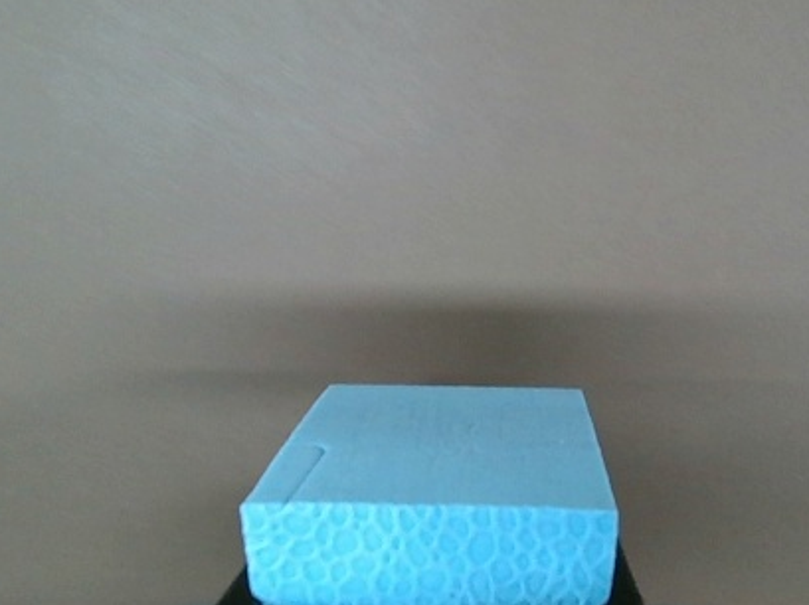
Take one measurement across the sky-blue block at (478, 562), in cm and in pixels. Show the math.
Physical size: about 6.2 cm
Opposite edges: (247, 560), (613, 564)
Apparent size = sqrt((613 - 247)^2 + (564 - 560)^2) = 366 px
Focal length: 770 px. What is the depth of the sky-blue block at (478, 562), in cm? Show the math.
Distance = focal length * physical size / apparent size = 770 * 6.2 / 366 = 13.0 cm
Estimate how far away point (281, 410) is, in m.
0.246
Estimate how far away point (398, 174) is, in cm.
24.2
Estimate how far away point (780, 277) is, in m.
0.261
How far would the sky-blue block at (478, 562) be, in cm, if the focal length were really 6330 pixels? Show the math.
Distance = focal length * physical size / apparent size = 6330 * 6.2 / 366 = 107.2 cm
